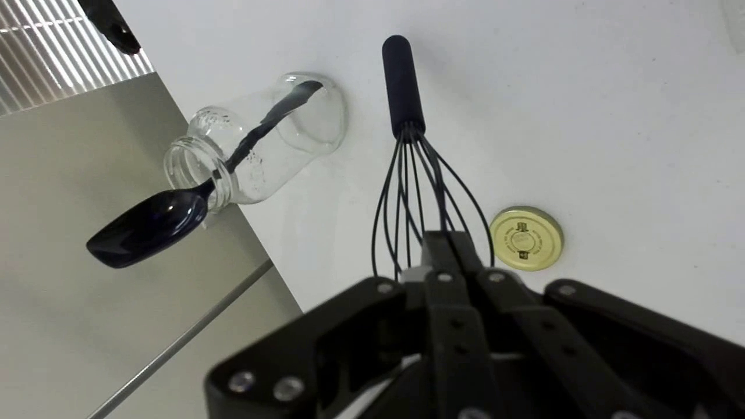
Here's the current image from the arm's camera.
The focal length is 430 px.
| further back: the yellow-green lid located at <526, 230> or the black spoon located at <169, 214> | the yellow-green lid |
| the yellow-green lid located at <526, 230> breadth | 6.2 centimetres |
